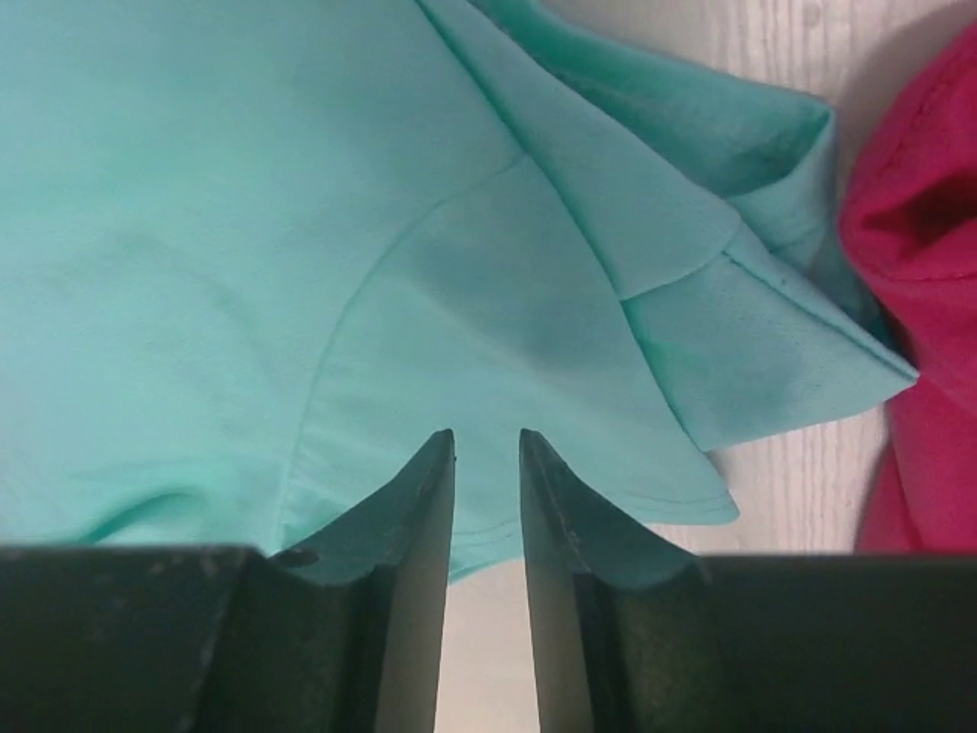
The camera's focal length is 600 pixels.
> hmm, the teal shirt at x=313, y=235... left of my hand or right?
left
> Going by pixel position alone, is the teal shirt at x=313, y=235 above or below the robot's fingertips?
above
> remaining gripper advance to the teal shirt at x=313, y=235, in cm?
4.4
